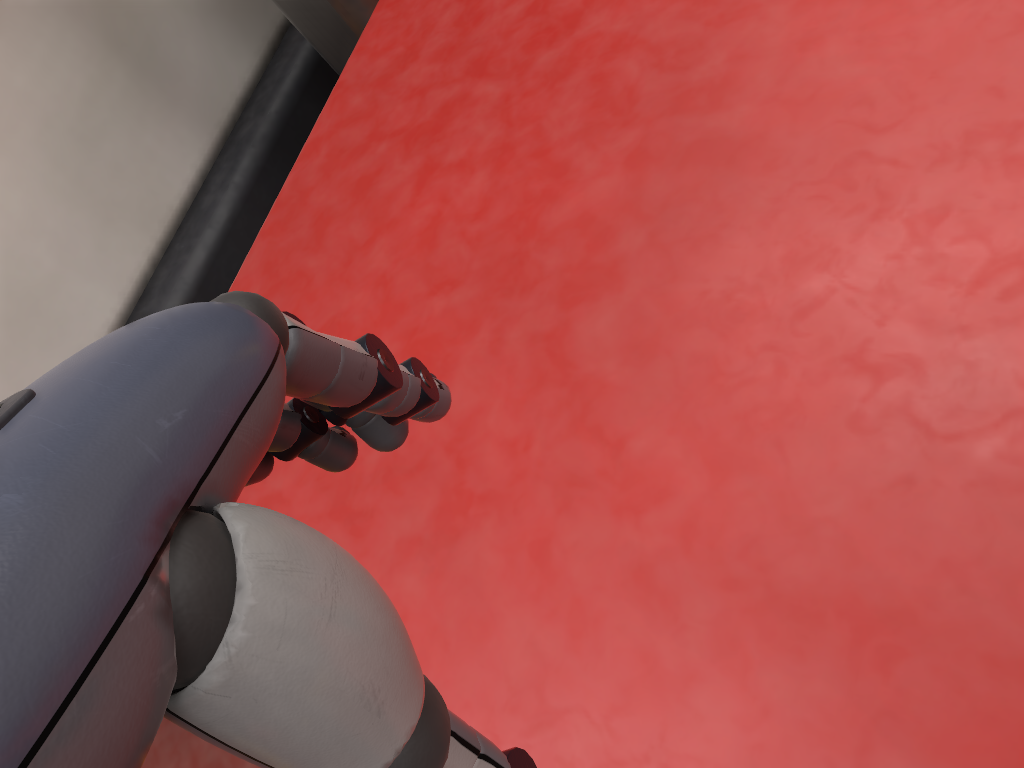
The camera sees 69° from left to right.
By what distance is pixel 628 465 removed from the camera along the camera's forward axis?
560 millimetres

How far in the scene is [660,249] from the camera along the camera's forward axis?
24.74 inches

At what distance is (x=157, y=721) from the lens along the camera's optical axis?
0.264 ft

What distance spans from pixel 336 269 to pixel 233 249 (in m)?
0.75

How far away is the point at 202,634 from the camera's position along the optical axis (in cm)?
8.9

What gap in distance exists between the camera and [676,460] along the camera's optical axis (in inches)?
21.37

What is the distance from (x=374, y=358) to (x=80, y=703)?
110 millimetres

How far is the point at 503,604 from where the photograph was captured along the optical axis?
563mm

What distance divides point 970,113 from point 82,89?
1372 mm

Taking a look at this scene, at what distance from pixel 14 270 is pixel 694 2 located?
1.17 m

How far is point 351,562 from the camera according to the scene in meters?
0.11

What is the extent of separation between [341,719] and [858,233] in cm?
54.8

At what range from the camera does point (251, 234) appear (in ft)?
4.96

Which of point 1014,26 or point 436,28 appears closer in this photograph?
point 1014,26

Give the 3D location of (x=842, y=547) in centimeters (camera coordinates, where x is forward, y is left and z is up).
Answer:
(46.5, -20.6, -10.2)

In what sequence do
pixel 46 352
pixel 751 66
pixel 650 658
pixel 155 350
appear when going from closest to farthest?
pixel 155 350, pixel 650 658, pixel 751 66, pixel 46 352

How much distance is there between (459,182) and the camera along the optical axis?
79.4cm

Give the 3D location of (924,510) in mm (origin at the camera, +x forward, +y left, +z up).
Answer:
(451, -249, -77)

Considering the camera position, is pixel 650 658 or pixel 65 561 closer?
pixel 65 561

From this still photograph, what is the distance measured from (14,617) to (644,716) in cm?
47.3

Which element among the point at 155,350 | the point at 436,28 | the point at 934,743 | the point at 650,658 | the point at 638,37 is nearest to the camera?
the point at 155,350

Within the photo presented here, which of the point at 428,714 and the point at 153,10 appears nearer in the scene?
the point at 428,714

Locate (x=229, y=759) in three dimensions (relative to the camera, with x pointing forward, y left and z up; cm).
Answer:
(170.5, 64.6, -85.8)
